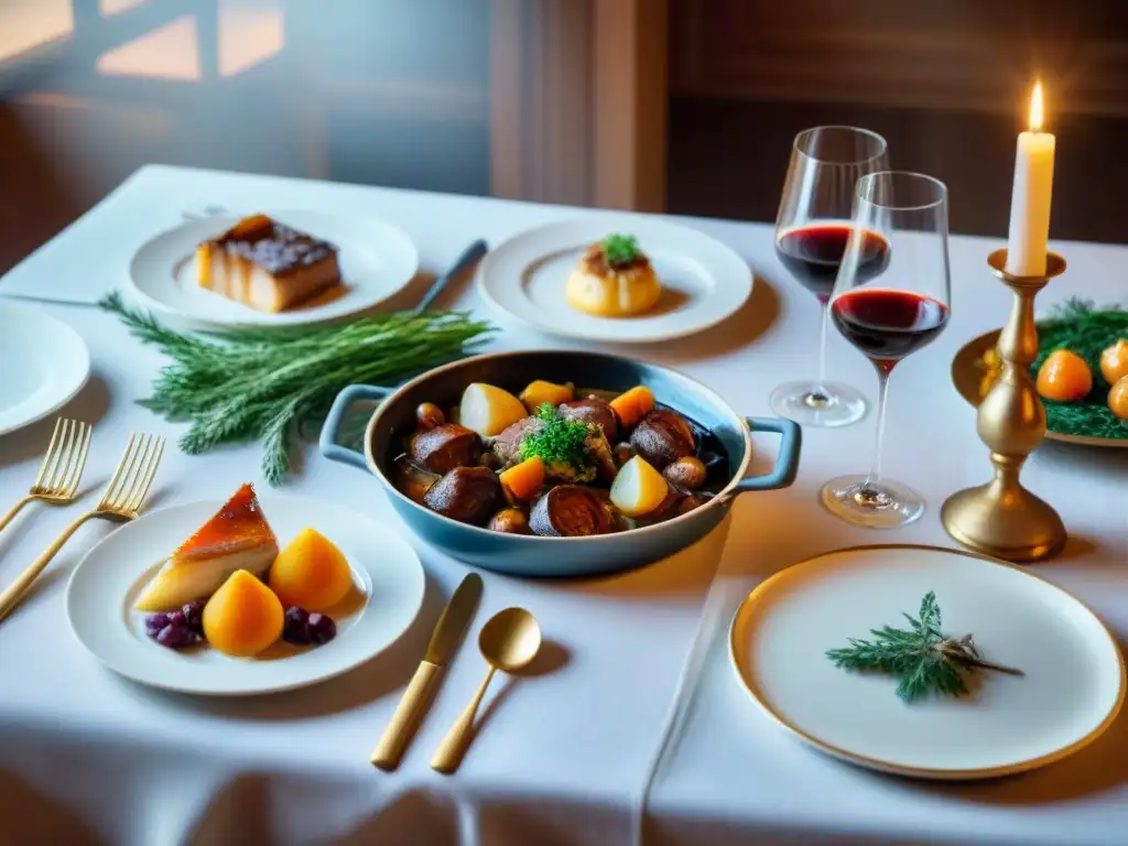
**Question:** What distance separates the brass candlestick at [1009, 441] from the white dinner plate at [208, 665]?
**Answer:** Approx. 0.53 m.

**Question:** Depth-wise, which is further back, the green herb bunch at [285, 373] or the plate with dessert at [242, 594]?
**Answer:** The green herb bunch.

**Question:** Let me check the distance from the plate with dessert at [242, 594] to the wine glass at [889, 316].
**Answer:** Approx. 0.47 m.

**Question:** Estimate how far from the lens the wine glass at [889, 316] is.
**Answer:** Approx. 1.37 m.

